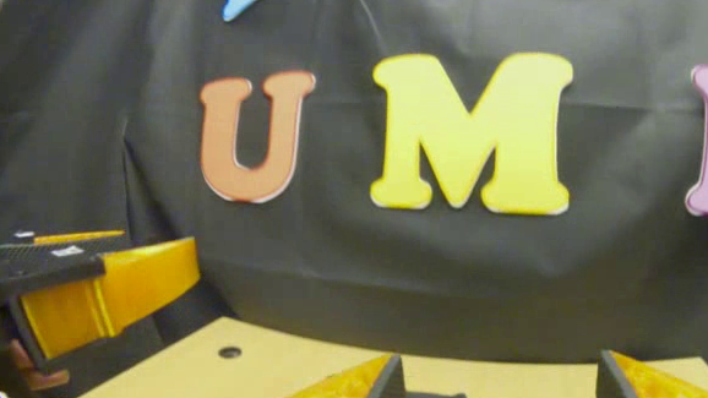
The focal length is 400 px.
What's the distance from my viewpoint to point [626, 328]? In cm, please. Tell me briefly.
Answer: Point [626, 328] has a depth from the camera of 58.8 cm.
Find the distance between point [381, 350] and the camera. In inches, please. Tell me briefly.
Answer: Along the camera's viewing axis, point [381, 350] is 32.7 in out.
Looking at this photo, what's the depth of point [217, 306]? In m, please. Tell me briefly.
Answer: Point [217, 306] has a depth from the camera of 1.022 m.
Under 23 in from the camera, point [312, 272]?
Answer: No.
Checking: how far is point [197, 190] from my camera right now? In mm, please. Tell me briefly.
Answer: From the lens, point [197, 190] is about 980 mm away.
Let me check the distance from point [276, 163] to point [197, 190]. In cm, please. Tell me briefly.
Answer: In the real scene, point [276, 163] and point [197, 190] are separated by 27.5 cm, point to point.
